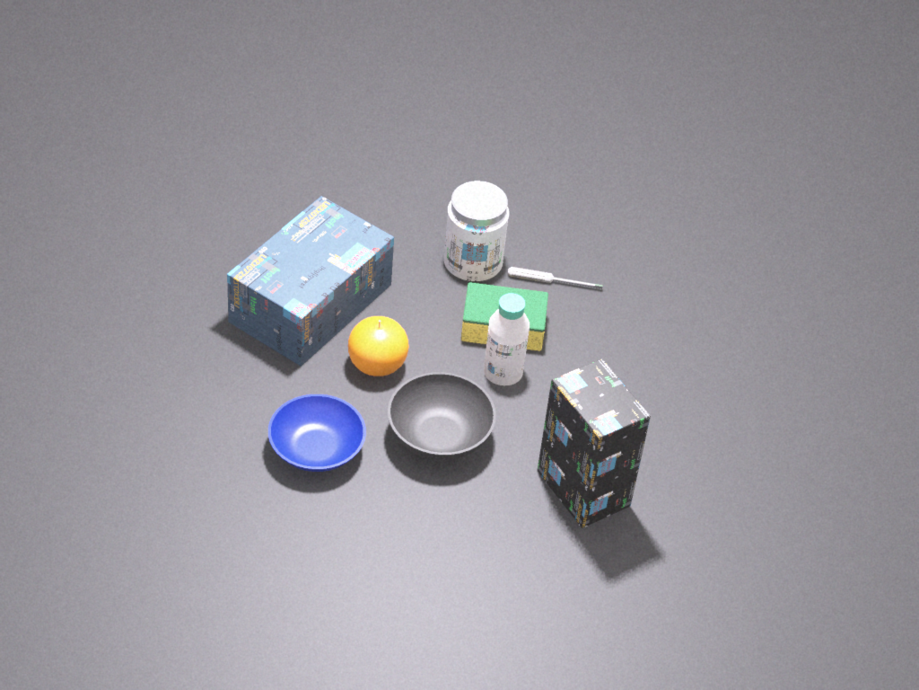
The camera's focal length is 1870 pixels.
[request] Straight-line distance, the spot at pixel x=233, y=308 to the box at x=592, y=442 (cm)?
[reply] approximately 50 cm
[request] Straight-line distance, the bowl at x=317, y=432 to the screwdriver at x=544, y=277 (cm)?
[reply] approximately 38 cm
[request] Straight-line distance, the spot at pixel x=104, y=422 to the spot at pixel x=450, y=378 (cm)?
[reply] approximately 40 cm
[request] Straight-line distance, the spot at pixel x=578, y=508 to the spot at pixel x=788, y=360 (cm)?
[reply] approximately 38 cm
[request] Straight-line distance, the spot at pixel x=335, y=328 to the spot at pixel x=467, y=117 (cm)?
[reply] approximately 45 cm
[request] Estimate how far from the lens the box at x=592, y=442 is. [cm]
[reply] approximately 199 cm
